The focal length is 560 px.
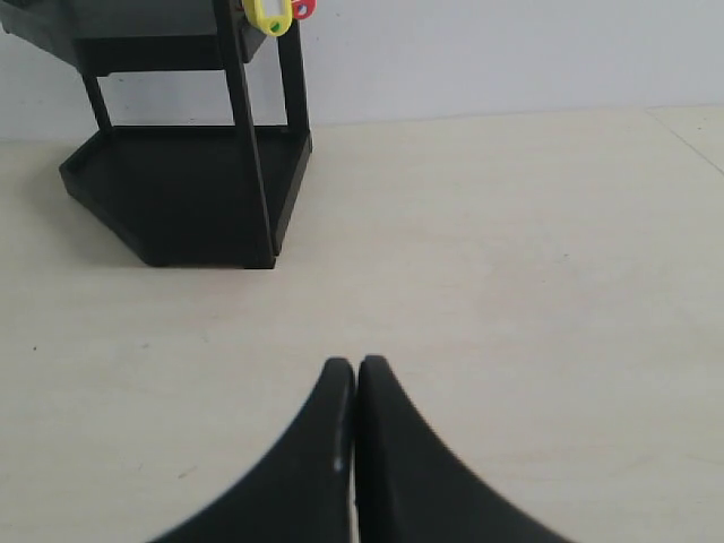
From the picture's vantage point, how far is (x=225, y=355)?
370 millimetres

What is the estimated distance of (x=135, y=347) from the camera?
0.380 meters

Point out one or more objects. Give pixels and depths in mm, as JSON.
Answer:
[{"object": "yellow tag", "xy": [269, 22], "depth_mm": 367}]

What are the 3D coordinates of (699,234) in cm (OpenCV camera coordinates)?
(27.6, -1.1, 45.8)

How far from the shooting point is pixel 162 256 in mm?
448

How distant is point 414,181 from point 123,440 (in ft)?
1.137

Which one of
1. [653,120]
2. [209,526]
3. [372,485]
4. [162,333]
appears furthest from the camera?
[653,120]

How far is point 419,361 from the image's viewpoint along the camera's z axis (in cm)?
35.8

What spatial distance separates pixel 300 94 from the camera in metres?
0.585

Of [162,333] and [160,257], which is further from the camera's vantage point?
[160,257]

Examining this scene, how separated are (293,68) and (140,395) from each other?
1.179 ft

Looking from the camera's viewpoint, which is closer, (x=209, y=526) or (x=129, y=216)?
(x=209, y=526)

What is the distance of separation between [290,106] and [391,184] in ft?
0.473

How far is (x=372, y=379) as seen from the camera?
0.103 meters

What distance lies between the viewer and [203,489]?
293 mm

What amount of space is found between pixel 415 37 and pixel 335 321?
1.206ft

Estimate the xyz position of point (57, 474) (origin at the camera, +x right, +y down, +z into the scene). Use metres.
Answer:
(-0.164, 0.122, 0.304)

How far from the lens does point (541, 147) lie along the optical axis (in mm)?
599
